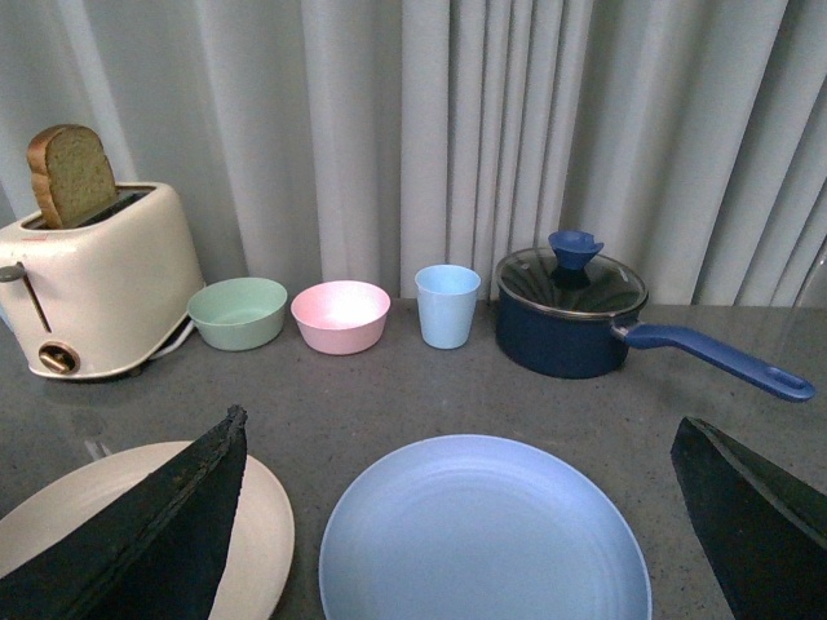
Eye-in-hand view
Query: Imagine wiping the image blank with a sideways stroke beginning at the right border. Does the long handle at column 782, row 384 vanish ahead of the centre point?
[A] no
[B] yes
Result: B
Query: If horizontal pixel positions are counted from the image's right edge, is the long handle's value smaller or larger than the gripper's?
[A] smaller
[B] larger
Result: A
